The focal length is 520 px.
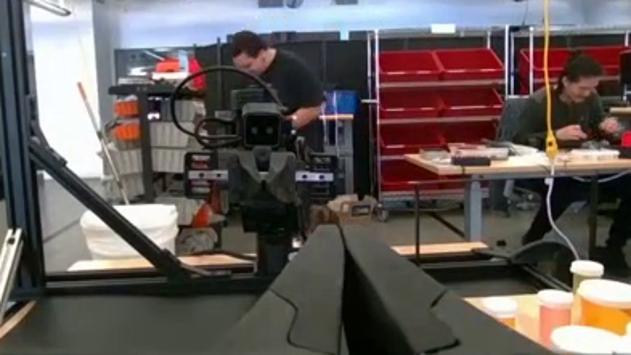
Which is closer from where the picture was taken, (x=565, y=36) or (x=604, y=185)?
(x=604, y=185)

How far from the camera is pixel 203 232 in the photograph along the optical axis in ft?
10.17

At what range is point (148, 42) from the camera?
474.7 centimetres

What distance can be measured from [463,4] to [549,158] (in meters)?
2.93

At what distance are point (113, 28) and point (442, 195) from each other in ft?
10.90

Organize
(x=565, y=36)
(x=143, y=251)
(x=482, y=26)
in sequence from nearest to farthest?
(x=143, y=251) < (x=565, y=36) < (x=482, y=26)

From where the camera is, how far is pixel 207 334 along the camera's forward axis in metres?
0.62

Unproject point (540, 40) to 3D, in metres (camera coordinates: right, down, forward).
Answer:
(1.897, -1.161, 4.452)

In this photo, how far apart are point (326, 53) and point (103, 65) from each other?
216.8 cm

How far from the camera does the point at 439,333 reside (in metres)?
0.06

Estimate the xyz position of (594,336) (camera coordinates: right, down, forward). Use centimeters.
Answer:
(18.7, 10.6, 36.2)

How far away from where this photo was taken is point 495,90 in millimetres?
4073

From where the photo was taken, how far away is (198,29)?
4.79 meters

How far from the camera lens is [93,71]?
4.55m

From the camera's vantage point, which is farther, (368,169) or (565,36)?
(565,36)

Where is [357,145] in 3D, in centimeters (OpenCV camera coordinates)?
(30.7, -24.6, 394.6)

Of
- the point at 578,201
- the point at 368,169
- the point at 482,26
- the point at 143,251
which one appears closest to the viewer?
the point at 143,251

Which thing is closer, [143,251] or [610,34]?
[143,251]

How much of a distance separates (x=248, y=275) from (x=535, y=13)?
16.405 ft

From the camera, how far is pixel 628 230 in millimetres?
3215

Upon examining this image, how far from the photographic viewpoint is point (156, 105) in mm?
2818

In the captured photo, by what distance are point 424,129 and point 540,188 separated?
3.372ft

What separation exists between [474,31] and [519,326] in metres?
4.21
